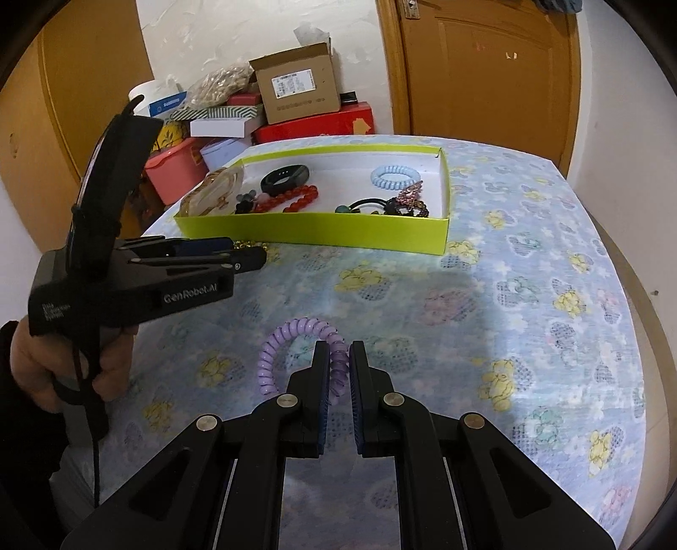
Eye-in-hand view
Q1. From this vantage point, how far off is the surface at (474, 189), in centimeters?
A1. 24.1

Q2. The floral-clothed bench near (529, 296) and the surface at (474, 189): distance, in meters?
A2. 0.149

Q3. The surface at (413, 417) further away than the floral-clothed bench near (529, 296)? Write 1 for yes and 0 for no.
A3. 0

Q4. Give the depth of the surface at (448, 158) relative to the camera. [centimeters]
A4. 30.0

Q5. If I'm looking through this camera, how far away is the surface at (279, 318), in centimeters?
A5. 16.9

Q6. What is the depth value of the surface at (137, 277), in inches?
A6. 3.8

